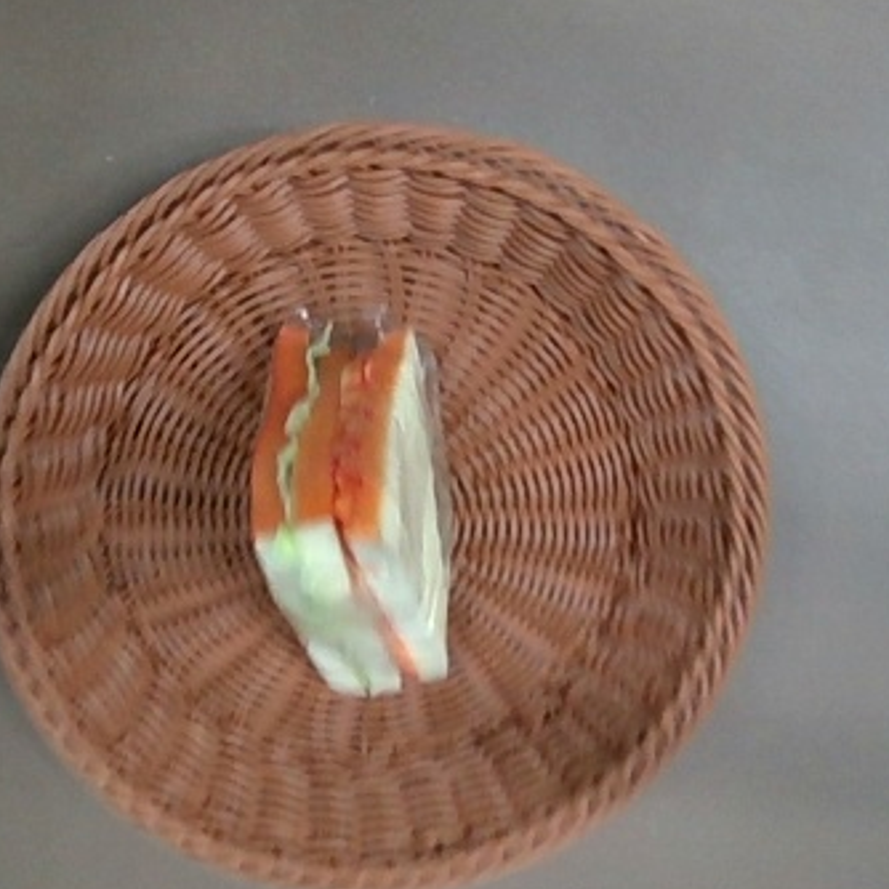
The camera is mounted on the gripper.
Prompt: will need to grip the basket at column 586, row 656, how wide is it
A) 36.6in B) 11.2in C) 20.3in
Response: B)

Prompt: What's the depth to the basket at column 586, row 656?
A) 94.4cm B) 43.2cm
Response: B)

